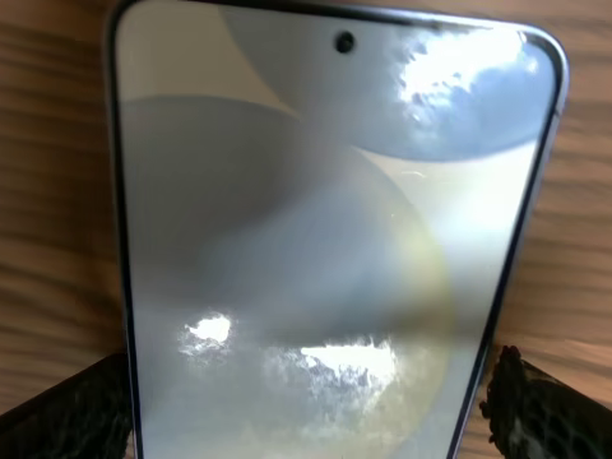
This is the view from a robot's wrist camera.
please estimate depth for the spot at (486, 239)
Tell me briefly.
Answer:
I'd say 7.9 cm.
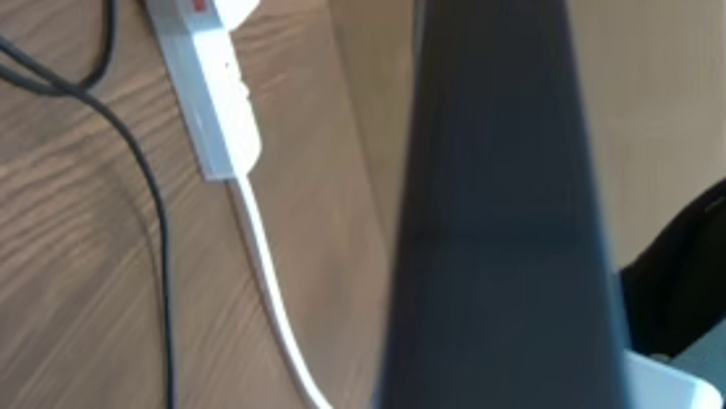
please estimate depth for the spot at (651, 90)
Tell me briefly.
Answer:
I'd say 91.0 cm.
